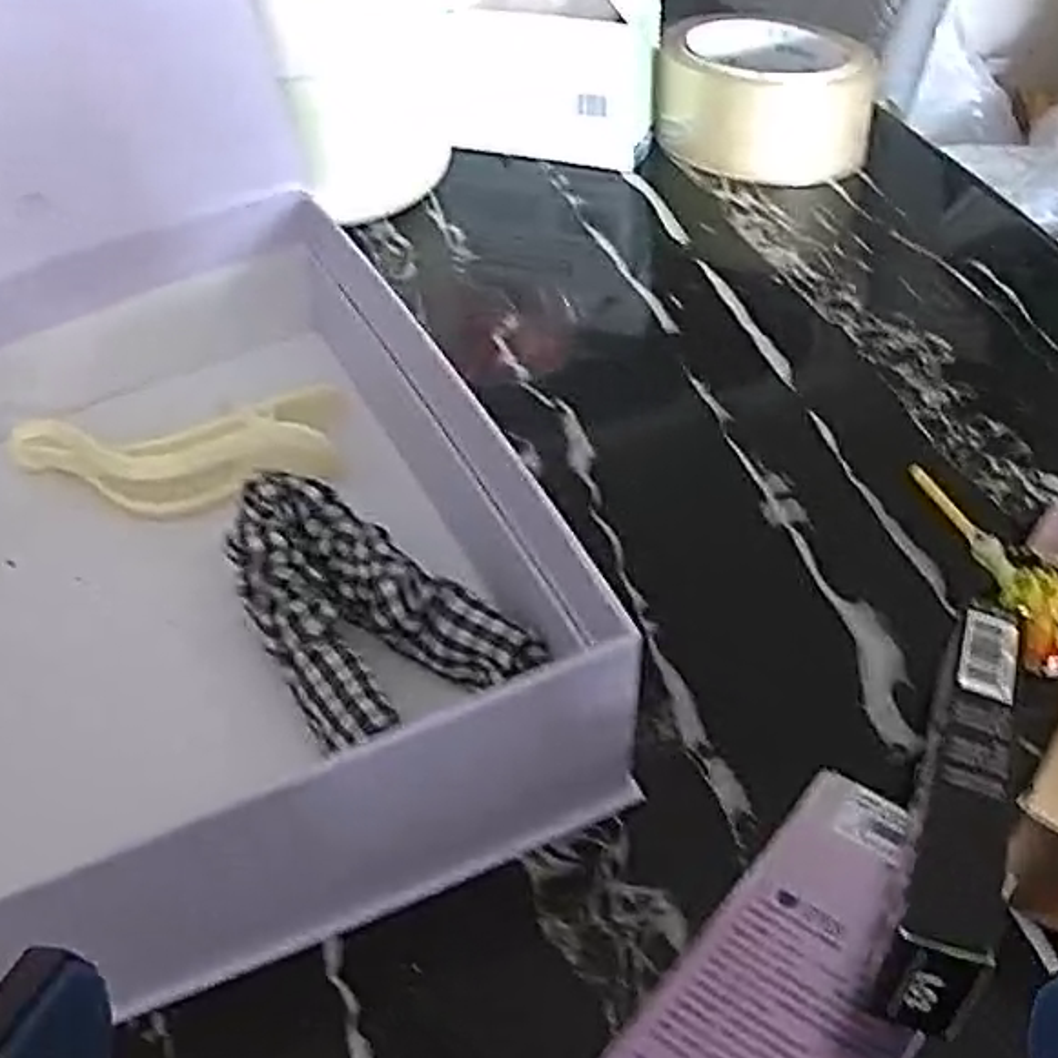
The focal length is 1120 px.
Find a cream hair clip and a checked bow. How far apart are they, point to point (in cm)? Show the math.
Cream hair clip: pixel (184, 465), depth ≈ 30.8 cm
Checked bow: pixel (366, 616), depth ≈ 28.4 cm
Offset across the image ≈ 7.4 cm
Depth offset = 30.8 - 28.4 = 2.4 cm
Total distance = √(offset across the image² + depth offset²) = √(7.4² + 2.4²) = 7.8 cm
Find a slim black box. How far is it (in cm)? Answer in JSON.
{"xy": [958, 816], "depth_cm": 20.5}
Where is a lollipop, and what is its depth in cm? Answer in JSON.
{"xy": [1049, 629], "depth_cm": 26.8}
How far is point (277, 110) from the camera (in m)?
0.342
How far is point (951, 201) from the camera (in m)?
0.462
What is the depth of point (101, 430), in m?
0.350
